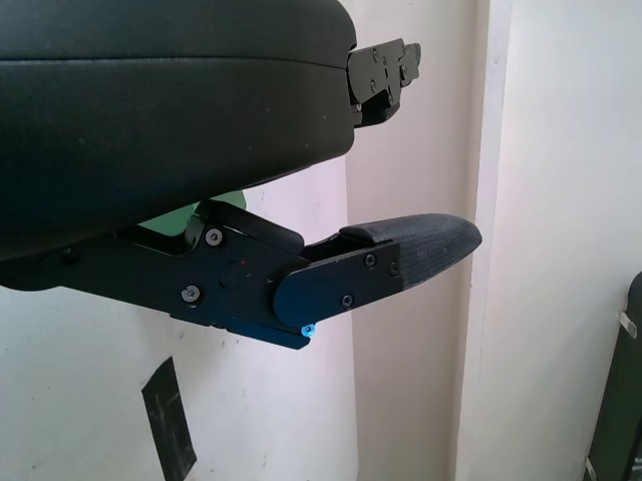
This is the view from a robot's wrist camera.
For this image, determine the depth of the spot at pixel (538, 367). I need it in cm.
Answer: ~68.4 centimetres.
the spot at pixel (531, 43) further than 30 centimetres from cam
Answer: Yes.
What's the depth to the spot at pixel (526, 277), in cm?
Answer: ~63.4 centimetres.
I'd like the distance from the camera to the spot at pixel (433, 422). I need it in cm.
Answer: ~74.9 centimetres.
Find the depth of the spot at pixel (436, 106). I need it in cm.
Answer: ~57.0 centimetres.
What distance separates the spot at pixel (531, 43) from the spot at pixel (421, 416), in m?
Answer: ~0.651 metres.
